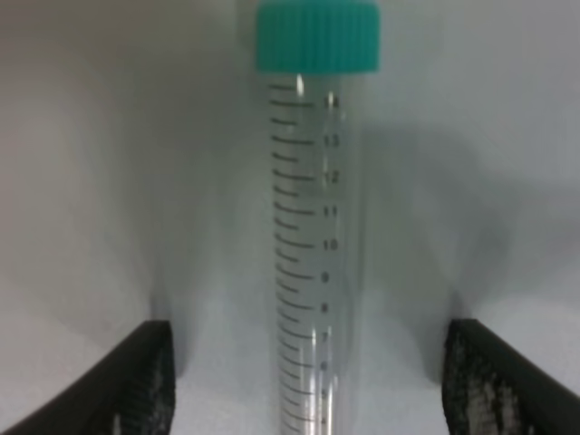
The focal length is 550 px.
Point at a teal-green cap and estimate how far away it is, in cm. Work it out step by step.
Location: (304, 36)
Edge pixels: (256, 37), (379, 37)
Span in the image = 379 − 256 = 123 px
Actual span ≈ 2.3 cm
Distance = focal length × actual span ÷ span in the image = 550 × 2.3 ÷ 123 = 10.3 cm
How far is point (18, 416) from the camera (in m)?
0.13
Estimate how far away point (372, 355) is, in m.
0.13
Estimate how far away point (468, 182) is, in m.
0.12
